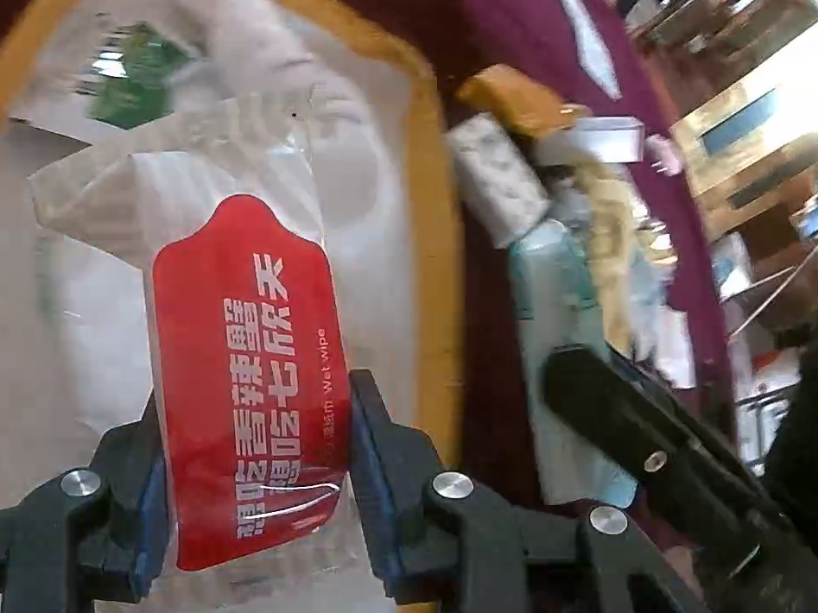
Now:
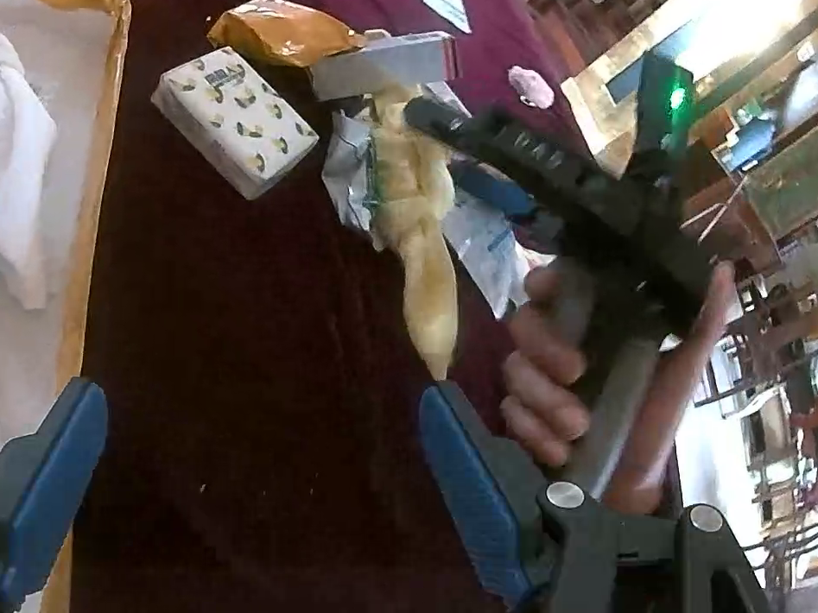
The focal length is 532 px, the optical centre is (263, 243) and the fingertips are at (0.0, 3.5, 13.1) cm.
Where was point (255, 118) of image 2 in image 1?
[510, 181]
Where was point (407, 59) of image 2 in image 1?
[608, 140]
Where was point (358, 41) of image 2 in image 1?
[570, 118]
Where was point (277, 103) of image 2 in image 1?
[522, 168]
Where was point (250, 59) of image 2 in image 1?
[501, 125]
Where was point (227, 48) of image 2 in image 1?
[486, 114]
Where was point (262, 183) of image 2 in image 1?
[515, 238]
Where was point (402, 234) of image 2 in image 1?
[598, 287]
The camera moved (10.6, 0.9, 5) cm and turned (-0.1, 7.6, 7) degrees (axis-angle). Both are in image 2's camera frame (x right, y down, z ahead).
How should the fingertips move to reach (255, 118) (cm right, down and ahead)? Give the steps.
In image 1: (510, 181)
Lens distortion: too large to triangulate
Depth by eye ≈ 25.8 cm
Right of the camera = (x − centre x) × depth ÷ focal length = (255 − 263) × 25.8 ÷ 532 = -0.4 cm
Down from the camera = (y − centre y) × depth ÷ focal length = (118 − 243) × 25.8 ÷ 532 = -6.1 cm
From the fingertips = (right, down, depth) − fingertips = (-0.4, -6.1, 25.8) − (0.0, 3.5, 13.1) = (-0.4, -9.6, 12.7) cm
Between the fingers? no
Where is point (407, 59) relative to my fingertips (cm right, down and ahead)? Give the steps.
In image 1: (608, 140)
Lens distortion: too large to triangulate
Depth by eye ≈ 30.0 cm
Right of the camera ≈ 8.7 cm
Down from the camera ≈ -11.1 cm
From the fingertips = (right, down, depth) − fingertips = (8.7, -11.1, 30.0) − (0.0, 3.5, 13.1) = (8.7, -14.6, 16.9) cm
Between the fingers? no
